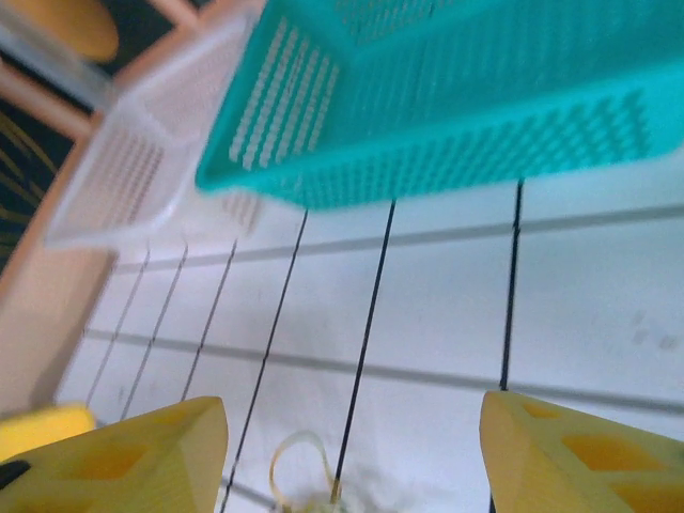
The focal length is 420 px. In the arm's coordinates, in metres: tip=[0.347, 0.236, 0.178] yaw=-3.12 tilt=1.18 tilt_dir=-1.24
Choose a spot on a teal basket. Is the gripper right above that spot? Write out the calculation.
Teal basket: pixel (359, 100)
Going straight down, the gripper lands at: (553, 488)
Offset right in the picture ≈ -0.081 m
Offset up in the picture ≈ 0.355 m
Picture right, in the arm's axes = (cos(yaw), sin(yaw)) = (cos(-3.12), sin(-3.12)) = (-1.000, -0.022)
Picture up, in the arm's axes = (-sin(yaw), cos(yaw)) = (0.022, -1.000)
Move = offset right × picture right + offset up × picture up = -0.081 × (-1.000, -0.022) + 0.355 × (0.022, -1.000) = (0.089, -0.353) m
New position = tip + move = (0.347, 0.236) + (0.089, -0.353) = (0.436, -0.117) m
Distance to move = √(0.089² + (-0.353)²) = 0.364 m
Lined up (within 0.02 m)? 0.364 ≥ 0.02, so no
